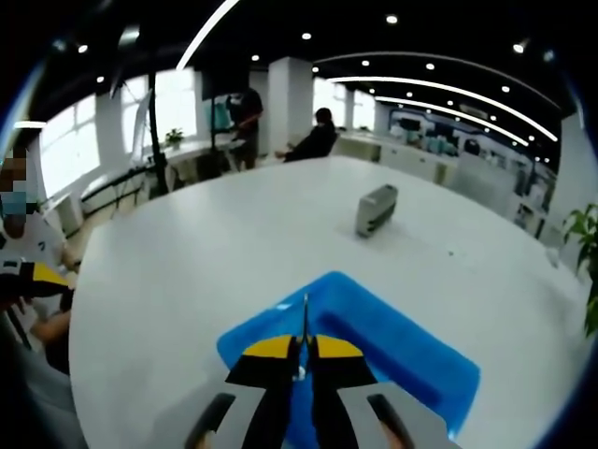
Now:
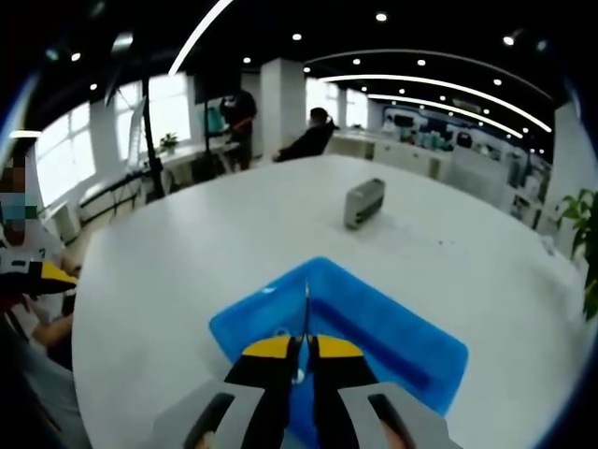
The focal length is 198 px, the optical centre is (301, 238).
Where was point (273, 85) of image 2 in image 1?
[280, 84]
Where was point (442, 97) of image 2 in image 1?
[449, 102]
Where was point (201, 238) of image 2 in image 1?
[205, 241]
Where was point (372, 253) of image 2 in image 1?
[384, 264]
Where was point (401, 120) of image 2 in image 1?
[407, 123]
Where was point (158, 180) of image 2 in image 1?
[162, 175]
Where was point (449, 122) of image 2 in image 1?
[456, 127]
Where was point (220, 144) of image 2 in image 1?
[226, 141]
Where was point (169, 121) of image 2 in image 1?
[175, 116]
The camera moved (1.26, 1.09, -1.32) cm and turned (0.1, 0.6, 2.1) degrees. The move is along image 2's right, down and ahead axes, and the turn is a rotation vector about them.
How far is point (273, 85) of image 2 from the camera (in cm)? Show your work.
Match in image 1: (280, 84)
Lens distortion: too large to triangulate
Depth ≈ 274.9 cm
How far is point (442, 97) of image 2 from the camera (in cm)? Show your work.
Match in image 1: (449, 102)
Lens distortion: too large to triangulate
Depth ≈ 316.2 cm
